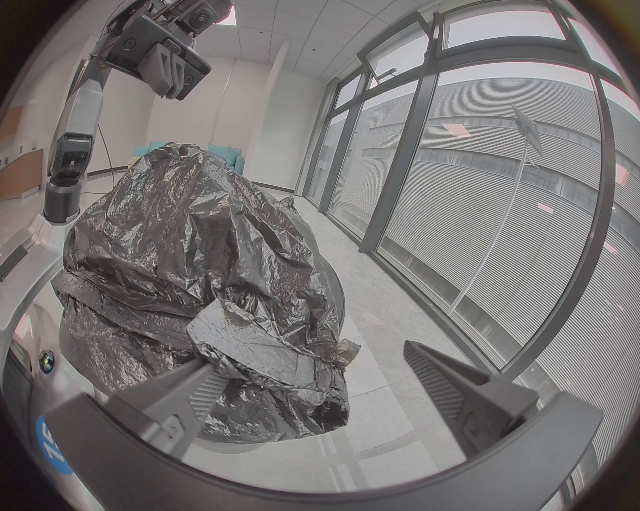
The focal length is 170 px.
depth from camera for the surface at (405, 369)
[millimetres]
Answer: Approx. 612 mm
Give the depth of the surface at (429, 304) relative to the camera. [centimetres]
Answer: Approx. 106.3 cm
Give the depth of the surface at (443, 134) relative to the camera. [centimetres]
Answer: Approx. 101.8 cm
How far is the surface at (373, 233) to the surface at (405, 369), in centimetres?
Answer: Approx. 123.0 cm
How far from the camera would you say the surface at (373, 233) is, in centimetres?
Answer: Approx. 161.6 cm
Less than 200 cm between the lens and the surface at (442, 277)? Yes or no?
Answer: Yes
